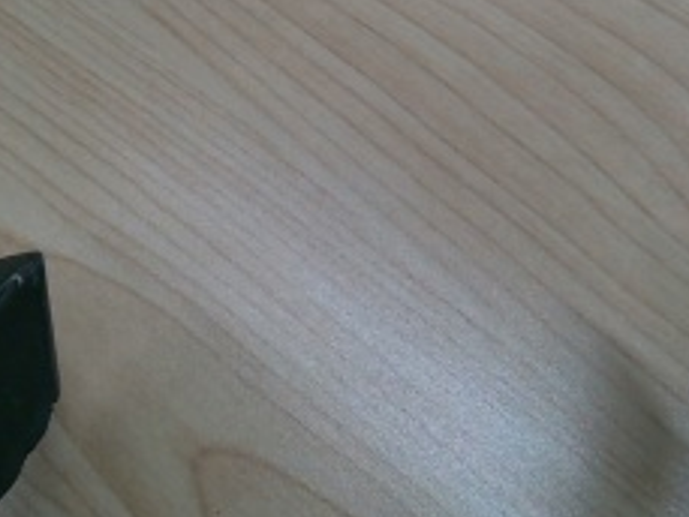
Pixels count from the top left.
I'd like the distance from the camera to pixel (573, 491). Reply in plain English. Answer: Looks like 10.2 centimeters.
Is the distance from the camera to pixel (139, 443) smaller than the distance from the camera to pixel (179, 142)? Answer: yes
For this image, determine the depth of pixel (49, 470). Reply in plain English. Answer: I'd say 10.0 centimeters.
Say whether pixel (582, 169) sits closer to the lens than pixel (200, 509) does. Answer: no
